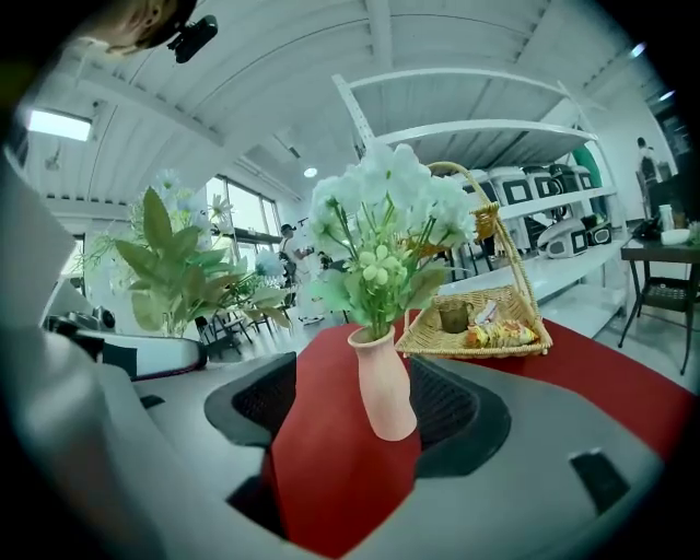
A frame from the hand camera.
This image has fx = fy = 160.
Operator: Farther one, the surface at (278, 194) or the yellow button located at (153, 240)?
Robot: Not visible
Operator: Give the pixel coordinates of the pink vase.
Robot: (384, 385)
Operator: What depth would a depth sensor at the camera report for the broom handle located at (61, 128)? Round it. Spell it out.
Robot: No broom handle visible
